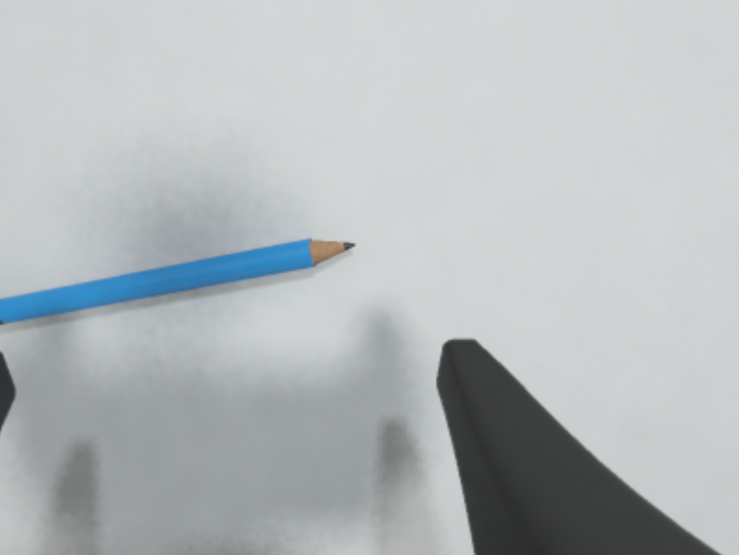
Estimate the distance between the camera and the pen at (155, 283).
18.1 centimetres

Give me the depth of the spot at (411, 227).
17.8 centimetres

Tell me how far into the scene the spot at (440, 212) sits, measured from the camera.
17.6 centimetres

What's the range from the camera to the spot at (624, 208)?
17.3 centimetres

